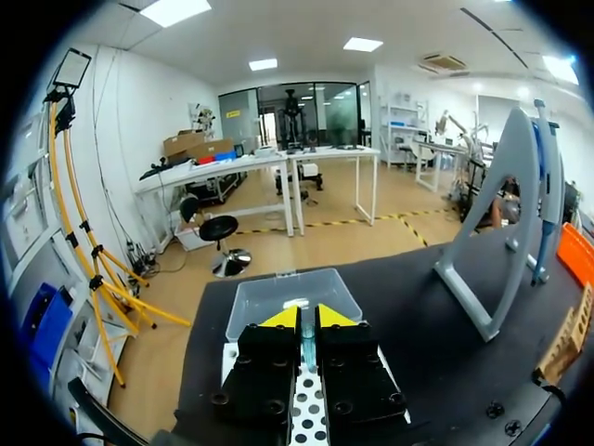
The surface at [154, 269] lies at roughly 150 cm from the camera.
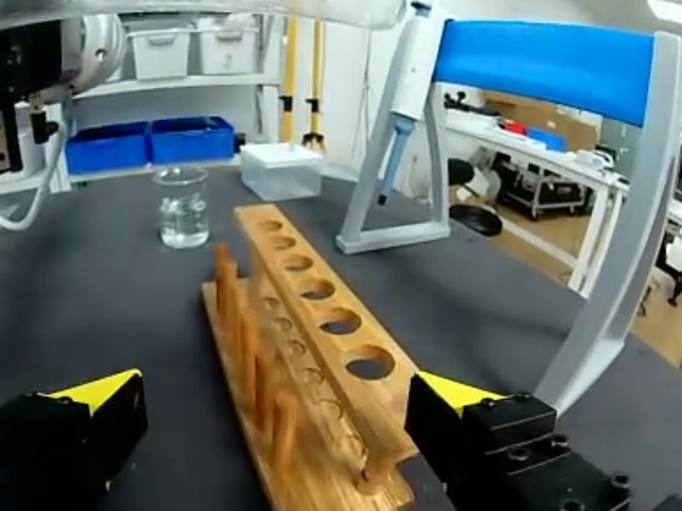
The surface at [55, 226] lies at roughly 43 cm from the camera.
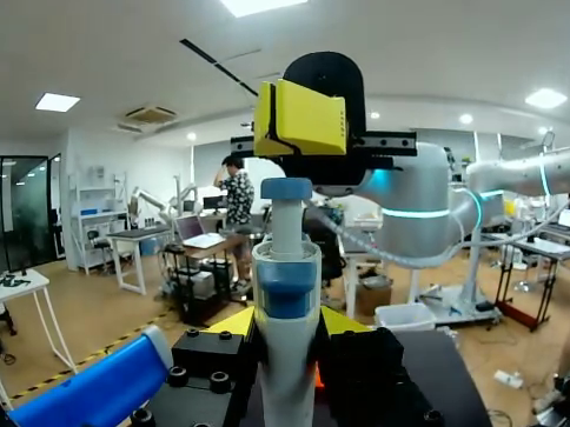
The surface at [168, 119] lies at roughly 390 cm from the camera.
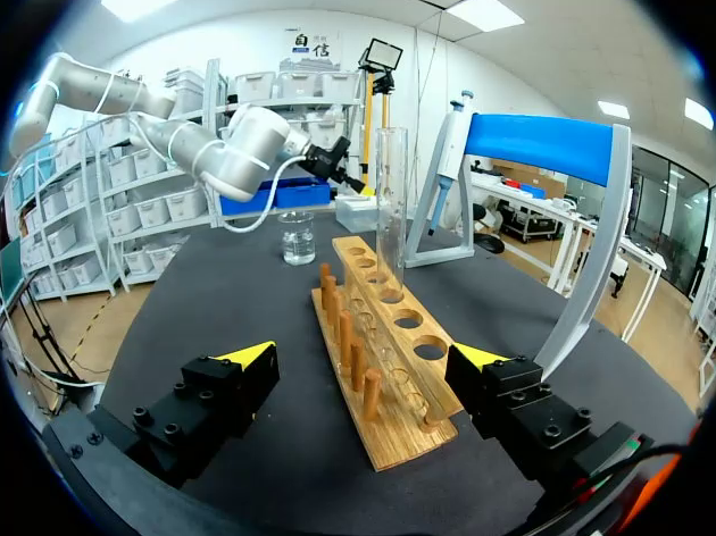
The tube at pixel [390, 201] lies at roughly 15 cm from the camera.
